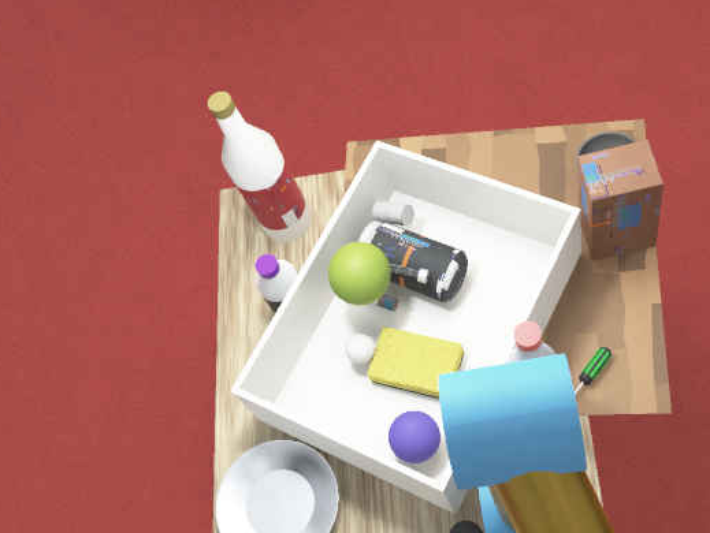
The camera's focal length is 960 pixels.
The estimated distance from the spot at column 345, row 336 to the sponge located at column 413, row 361 is twelve centimetres.
The distance from the camera to the spot at column 204, row 439 comes out to two hundred eight centimetres.
The cylinder located at column 393, row 213 is at a depth of one hundred thirty-three centimetres.
The cylinder located at column 393, row 213 and the screwdriver located at column 594, row 366 sit about thirty-four centimetres from each other.
The distance of the spot at column 244, row 462 from the spot at column 204, row 439 is about eighty-three centimetres.
The spot at column 461, row 241 and the spot at column 69, row 167 sit about one hundred forty-six centimetres from each other.
